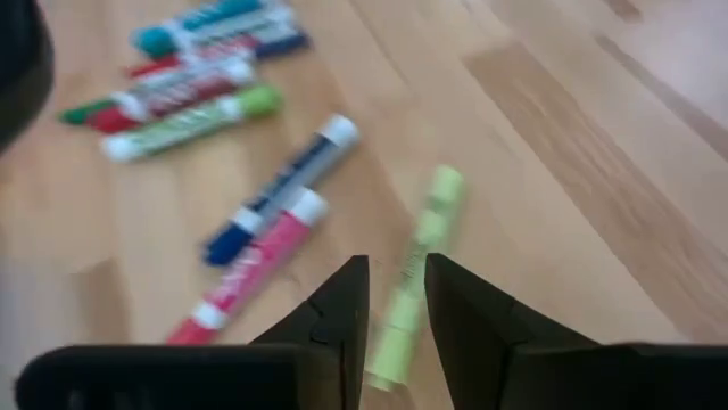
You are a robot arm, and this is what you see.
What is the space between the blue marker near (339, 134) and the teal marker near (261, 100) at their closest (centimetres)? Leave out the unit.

4.8

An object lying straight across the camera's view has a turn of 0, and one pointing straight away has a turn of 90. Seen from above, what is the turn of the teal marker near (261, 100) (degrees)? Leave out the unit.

19

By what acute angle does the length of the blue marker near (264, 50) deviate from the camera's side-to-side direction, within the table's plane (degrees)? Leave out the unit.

14

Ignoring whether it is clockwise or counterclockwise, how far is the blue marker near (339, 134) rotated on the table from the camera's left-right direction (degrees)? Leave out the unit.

49

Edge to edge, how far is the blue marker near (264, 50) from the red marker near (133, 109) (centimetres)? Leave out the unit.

1.7

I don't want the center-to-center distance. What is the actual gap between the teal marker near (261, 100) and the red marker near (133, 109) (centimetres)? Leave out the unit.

1.4

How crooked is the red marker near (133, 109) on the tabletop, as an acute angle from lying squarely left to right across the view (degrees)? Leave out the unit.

17

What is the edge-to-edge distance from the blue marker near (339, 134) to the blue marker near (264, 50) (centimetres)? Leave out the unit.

9.0

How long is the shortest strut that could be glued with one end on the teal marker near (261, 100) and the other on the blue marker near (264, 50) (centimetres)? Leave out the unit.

4.2

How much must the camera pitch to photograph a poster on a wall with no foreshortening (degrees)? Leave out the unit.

64

